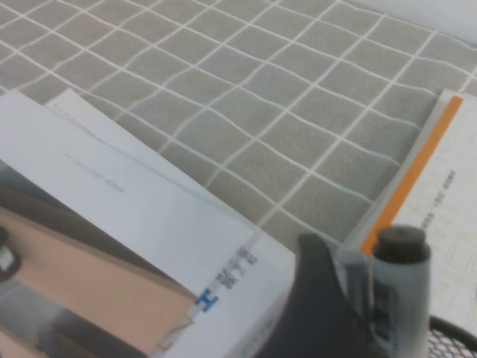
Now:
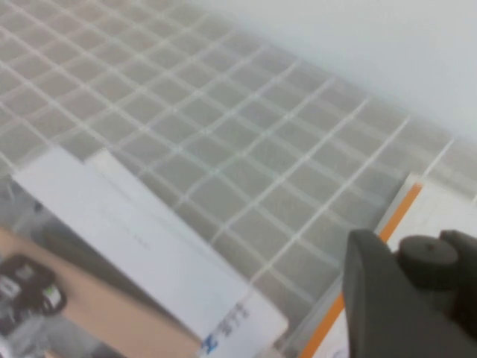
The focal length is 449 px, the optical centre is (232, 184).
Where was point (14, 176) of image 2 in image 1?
out of view
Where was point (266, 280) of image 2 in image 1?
[277, 223]
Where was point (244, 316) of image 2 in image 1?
[250, 263]
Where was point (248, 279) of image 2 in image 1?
[254, 222]
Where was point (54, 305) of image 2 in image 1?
[4, 269]
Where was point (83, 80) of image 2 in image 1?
[50, 27]
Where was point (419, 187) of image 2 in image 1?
[458, 102]
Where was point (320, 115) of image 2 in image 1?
[329, 37]
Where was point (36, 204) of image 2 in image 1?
out of view
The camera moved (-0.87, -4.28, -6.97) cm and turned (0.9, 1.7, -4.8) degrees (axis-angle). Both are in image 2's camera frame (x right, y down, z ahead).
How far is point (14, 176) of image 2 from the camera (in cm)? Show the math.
Match in image 1: out of view, so can't triangulate
Estimated depth ≈ 35.9 cm
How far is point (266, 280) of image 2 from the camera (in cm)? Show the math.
Match in image 1: (277, 223)
Lens distortion: small
Without the rotation = (277, 223) rotated by (-0.9, -1.7, 4.8) degrees = (260, 233)
Disparity in y = 233 - 280 = -47 px
Pixels from centre = 233 - 184 = 49 px
Depth = (focal length · move down - pixels from centre · move ahead) / disparity = (449 · (-4.28) - 49 · (-6.97)) / (-47) = (-1921.72 - (-341.53)) / (-47) = -1580.19 / (-47) = 33.6 cm
